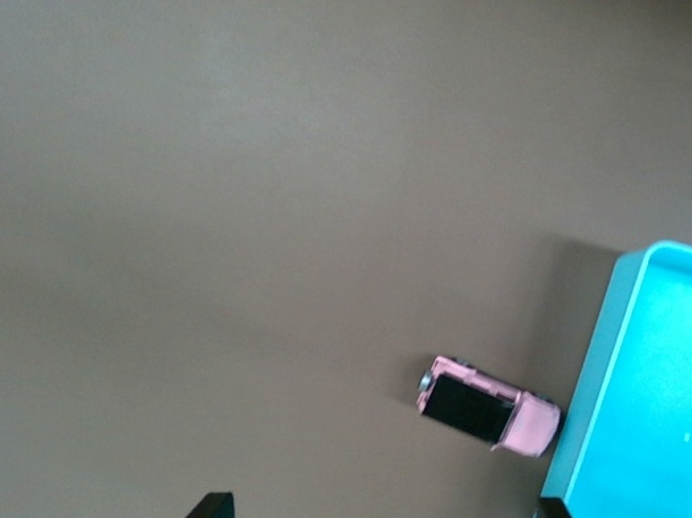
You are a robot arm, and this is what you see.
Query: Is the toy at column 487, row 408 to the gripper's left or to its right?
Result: Right
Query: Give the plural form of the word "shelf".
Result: The plural of "shelf" is "shelves".
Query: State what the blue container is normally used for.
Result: Holding or storing small items.
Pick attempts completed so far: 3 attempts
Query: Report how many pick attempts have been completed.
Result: 3 pick attempts have been completed so far.
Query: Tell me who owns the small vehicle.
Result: I can't tell who owns it from a photo.
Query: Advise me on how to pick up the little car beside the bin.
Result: Grip it gently across its narrow sides, keeping the fingers clear of the bin's wall.
